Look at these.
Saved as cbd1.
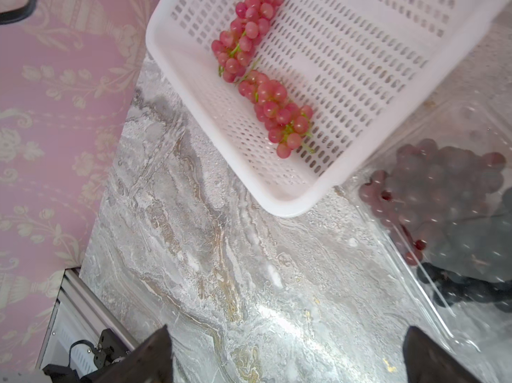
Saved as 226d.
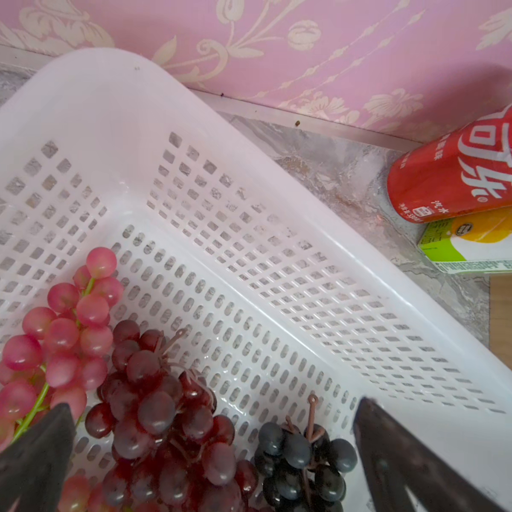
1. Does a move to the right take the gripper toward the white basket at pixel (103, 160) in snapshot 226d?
No
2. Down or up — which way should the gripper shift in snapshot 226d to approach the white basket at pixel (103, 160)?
Up
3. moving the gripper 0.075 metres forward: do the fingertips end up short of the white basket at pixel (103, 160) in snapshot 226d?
Yes
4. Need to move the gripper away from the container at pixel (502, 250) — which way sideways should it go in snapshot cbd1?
Left
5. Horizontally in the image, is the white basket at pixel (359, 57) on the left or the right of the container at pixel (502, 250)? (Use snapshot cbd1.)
Left
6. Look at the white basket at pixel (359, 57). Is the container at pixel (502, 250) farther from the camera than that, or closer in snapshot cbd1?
Closer
